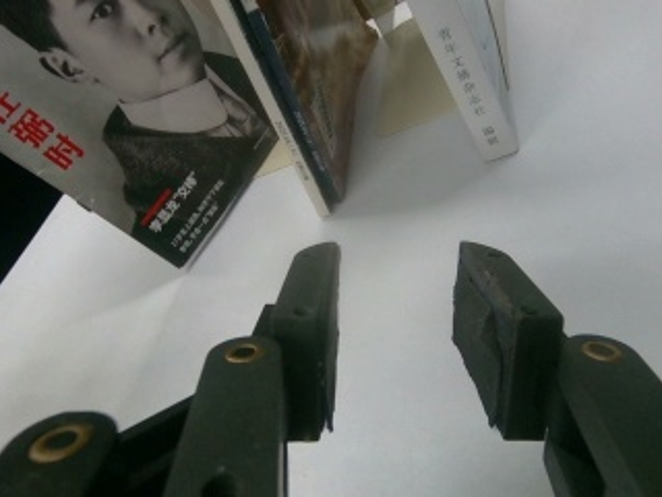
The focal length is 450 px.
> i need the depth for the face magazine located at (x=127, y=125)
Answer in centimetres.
28.4
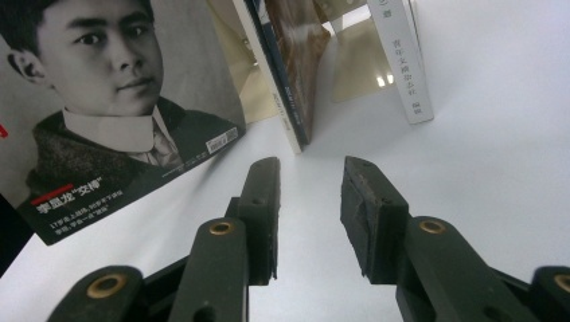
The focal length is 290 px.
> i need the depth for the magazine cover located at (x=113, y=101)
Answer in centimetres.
23.6
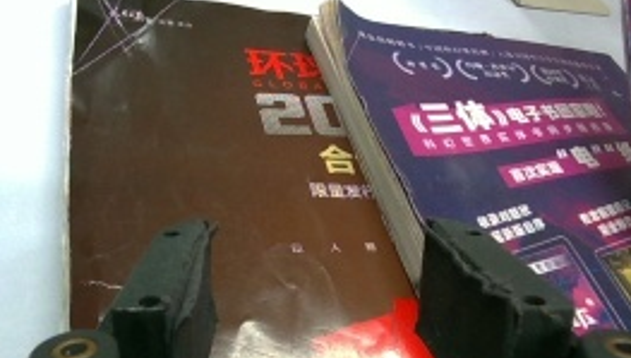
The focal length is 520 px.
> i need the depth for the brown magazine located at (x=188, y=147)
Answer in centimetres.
17.5
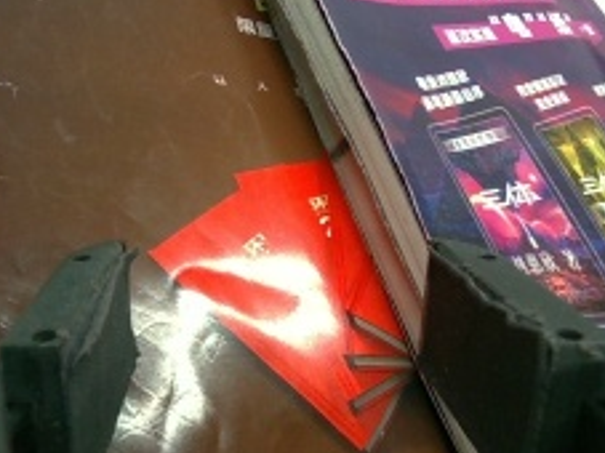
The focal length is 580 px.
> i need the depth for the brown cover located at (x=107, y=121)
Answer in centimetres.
13.1
